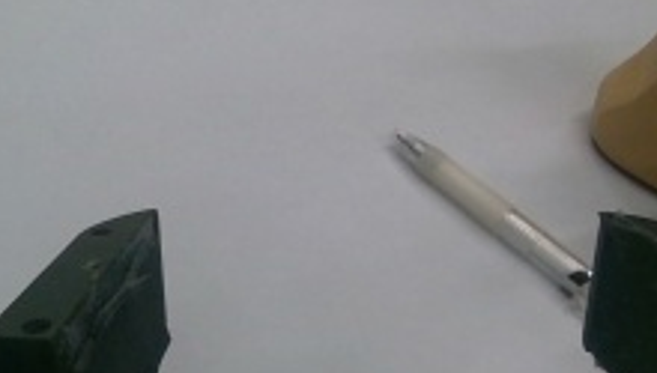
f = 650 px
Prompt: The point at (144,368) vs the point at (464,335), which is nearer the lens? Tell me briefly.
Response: The point at (144,368), I think.

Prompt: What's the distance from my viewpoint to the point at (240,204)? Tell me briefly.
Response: 22.0 cm, roughly.

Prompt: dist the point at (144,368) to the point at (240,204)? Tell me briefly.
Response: roughly 13.4 cm

